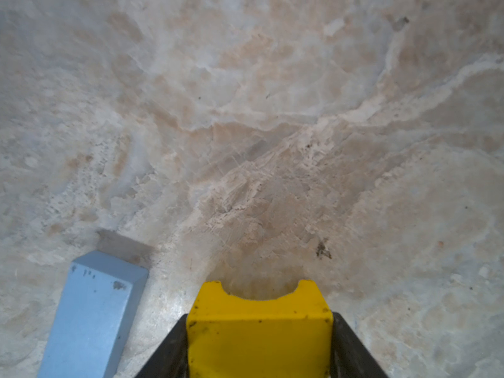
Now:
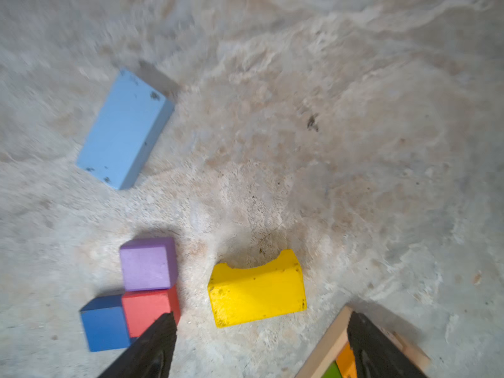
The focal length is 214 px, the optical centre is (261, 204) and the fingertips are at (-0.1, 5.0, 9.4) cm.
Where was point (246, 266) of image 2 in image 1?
out of view
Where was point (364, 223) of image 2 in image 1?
[412, 350]
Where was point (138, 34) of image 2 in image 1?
[90, 201]
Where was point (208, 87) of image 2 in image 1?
[186, 240]
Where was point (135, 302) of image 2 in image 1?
out of view
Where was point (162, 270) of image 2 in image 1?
out of view
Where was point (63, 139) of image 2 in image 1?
[23, 339]
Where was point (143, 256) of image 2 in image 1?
out of view
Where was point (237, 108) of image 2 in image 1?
[225, 255]
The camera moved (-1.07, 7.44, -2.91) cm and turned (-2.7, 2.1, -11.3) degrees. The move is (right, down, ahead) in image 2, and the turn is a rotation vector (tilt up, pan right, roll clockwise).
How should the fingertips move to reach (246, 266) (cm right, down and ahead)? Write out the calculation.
Same point in image 1: out of view, so can't triangulate
Depth ≈ 15.9 cm
Right of the camera ≈ -1.1 cm
Down from the camera ≈ 4.3 cm
From the fingertips = (right, down, depth) − fingertips = (-1.1, 4.3, 15.9) − (-0.1, 5.0, 9.4) = (-1.0, -0.7, 6.5) cm
Between the fingers? no
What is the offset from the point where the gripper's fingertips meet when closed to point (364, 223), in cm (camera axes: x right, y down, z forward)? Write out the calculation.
Same point in image 1: (412, 350)
Lens distortion: small
Corrected for the turn = (412, 350) rotated by (2.7, -2.1, 11.3) degrees = (367, 357)
Disparity in y = 357 − 223 = 134 px
Pixels from centre = 357 − 204 = 153 px
Depth = (focal length × move down − pixels from centre × move ahead) ÷ disparity = (214 × 7.44 − 153 × (-2.91)) ÷ 134 = (1592.16 − (-445.23)) ÷ 134 = 2037.39 ÷ 134 = 15.2 cm
Right of the camera = (x − centre x) × depth ÷ focal length = (364 − 261) × 15.2 ÷ 214 = 7.3 cm
Down from the camera = (y − centre y) × depth ÷ focal length = (223 − 204) × 15.2 ÷ 214 = 1.3 cm
From the fingertips = (right, down, depth) − fingertips = (7.3, 1.3, 15.2) − (-0.1, 5.0, 9.4) = (7.4, -3.7, 5.8) cm
Between the fingers? no
